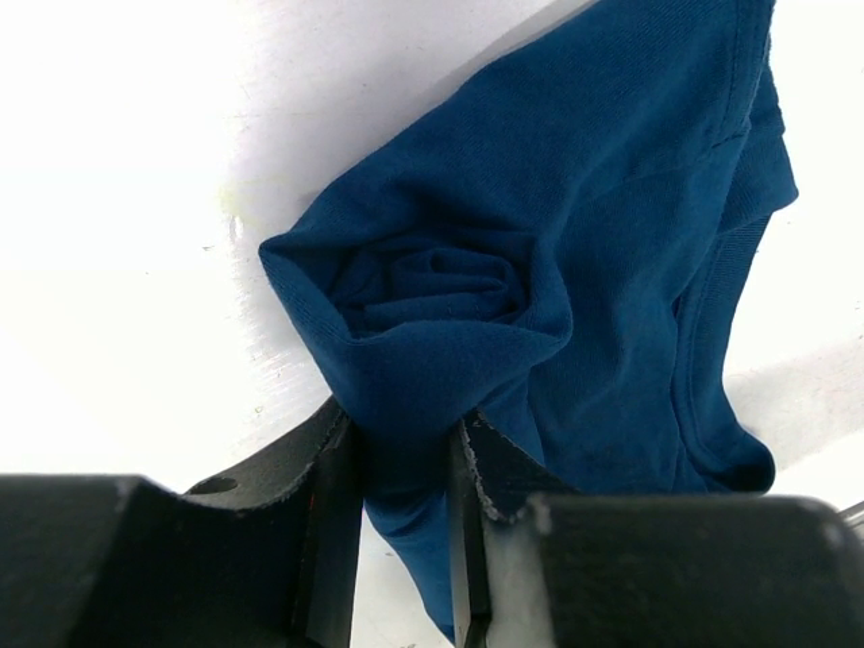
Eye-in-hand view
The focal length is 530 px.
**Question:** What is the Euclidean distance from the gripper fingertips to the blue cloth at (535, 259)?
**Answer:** 50 mm

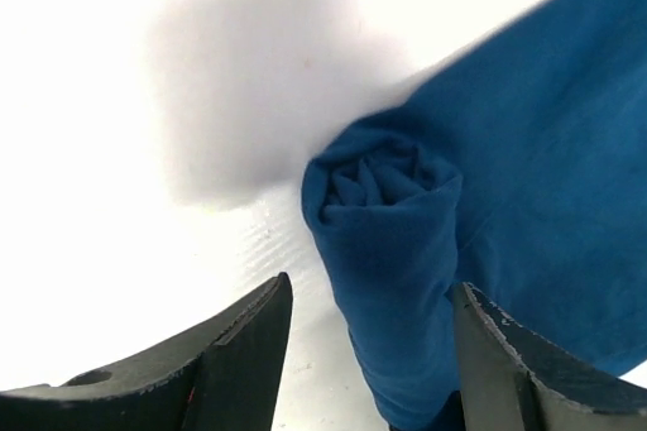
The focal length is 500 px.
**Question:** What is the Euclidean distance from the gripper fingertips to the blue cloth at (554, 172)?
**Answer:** 115 mm

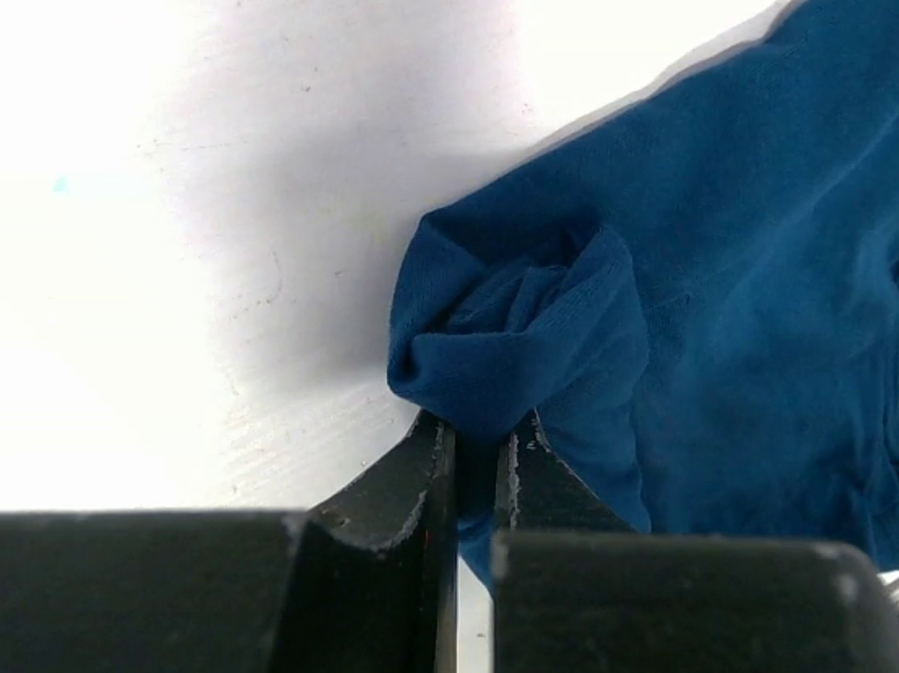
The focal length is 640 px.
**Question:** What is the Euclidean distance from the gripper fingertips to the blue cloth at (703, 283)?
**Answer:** 69 mm

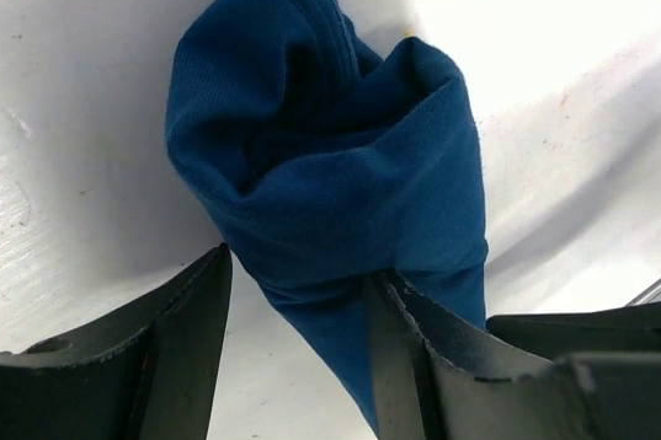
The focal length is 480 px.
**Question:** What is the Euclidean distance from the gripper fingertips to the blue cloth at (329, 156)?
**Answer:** 45 mm

